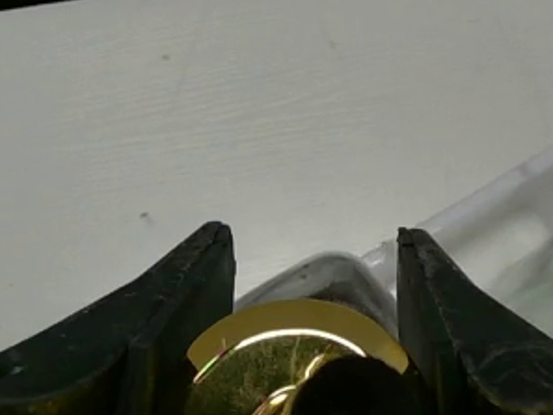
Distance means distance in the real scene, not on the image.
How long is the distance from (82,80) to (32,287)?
0.141 metres

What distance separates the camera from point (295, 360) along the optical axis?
0.099 metres

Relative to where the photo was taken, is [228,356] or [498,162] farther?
[498,162]

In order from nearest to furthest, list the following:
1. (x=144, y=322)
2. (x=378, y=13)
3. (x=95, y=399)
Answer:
(x=95, y=399) < (x=144, y=322) < (x=378, y=13)

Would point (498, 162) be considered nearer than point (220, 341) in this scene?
No

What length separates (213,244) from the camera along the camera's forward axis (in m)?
0.131

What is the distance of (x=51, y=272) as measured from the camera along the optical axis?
467 millimetres

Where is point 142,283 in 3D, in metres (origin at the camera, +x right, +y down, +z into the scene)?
(-0.020, 0.011, 0.112)

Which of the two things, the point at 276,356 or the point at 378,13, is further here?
the point at 378,13

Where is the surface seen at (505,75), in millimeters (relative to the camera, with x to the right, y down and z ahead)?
(161, -93, 498)

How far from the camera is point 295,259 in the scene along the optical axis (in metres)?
0.463

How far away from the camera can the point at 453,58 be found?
502 mm

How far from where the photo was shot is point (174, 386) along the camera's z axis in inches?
3.89

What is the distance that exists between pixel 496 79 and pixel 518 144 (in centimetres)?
5.0

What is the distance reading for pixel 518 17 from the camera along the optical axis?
51.1cm

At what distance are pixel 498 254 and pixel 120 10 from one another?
1.015ft

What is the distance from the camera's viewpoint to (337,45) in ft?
1.664

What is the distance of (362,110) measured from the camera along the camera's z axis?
49.3 centimetres

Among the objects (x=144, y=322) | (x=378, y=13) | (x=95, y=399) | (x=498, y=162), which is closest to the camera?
(x=95, y=399)

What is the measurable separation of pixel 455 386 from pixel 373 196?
1.339 ft

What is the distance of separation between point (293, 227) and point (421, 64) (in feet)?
0.487

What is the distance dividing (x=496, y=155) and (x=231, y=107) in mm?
181

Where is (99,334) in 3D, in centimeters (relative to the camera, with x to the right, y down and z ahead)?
(-2.1, 1.5, 9.2)
